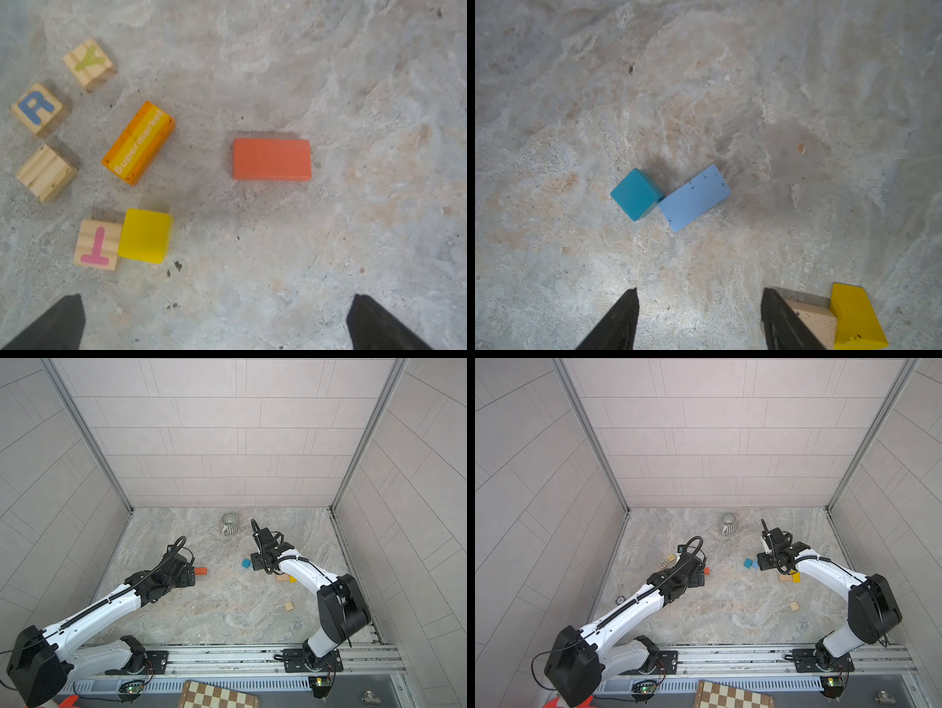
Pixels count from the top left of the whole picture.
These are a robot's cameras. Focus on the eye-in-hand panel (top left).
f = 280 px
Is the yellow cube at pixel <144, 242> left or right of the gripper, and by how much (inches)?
For the yellow cube at pixel <144, 242>: 1.8 inches to the left.
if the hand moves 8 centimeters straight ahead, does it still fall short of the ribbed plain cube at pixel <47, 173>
Yes.
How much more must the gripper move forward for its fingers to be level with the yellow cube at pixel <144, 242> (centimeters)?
I'd say 8.2 centimeters.
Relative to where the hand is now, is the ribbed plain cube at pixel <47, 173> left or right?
It's left for the ribbed plain cube at pixel <47, 173>.
